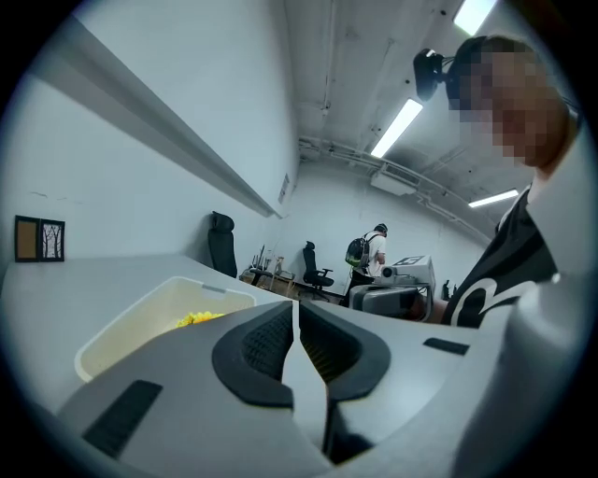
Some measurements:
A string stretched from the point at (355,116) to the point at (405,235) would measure 286 cm.
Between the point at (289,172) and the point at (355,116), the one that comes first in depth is the point at (355,116).
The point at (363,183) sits 310 cm from the camera.
